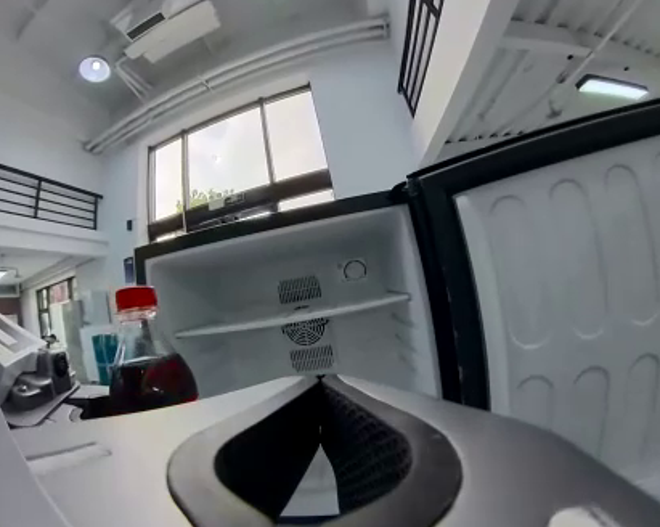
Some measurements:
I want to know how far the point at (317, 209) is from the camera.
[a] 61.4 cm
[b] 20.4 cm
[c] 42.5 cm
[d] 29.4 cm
d
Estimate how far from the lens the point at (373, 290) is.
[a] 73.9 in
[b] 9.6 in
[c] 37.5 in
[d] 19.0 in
d
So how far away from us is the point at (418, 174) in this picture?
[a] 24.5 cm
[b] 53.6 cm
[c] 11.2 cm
a
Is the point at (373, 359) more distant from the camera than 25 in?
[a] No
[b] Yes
a
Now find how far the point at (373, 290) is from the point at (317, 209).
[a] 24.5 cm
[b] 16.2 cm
a
